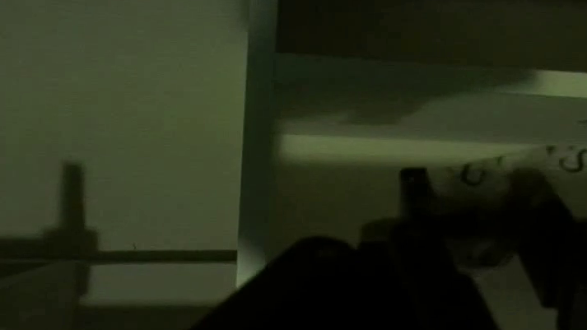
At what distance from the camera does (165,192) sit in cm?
65.2

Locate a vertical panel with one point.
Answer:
(259, 76)

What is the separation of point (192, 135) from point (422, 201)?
20.84 inches

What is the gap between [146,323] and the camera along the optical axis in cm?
64.5

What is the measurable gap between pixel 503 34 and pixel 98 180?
47.4 centimetres

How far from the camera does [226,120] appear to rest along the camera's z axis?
2.149ft

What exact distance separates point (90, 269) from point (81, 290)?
2.2 centimetres

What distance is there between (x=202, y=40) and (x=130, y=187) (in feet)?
0.556

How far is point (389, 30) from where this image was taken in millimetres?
671

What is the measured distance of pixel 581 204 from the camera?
2.125 ft

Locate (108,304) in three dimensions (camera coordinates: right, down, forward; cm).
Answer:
(-18.3, 13.8, 64.2)

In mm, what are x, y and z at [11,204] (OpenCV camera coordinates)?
(-278, 38, 646)

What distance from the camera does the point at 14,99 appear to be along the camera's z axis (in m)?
0.642

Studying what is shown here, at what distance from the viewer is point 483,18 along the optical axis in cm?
67.6

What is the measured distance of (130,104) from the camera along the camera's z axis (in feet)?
2.130
